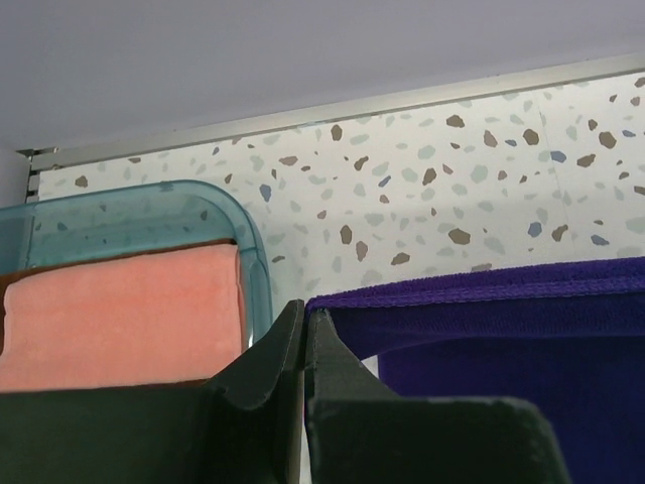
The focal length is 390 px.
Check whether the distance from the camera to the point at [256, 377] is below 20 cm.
Yep
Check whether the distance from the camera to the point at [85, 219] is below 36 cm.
Nope
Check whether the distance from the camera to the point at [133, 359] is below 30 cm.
Nope
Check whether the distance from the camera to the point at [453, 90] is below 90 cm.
Yep
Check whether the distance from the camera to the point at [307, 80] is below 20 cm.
Nope
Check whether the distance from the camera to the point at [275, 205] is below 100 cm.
Yep
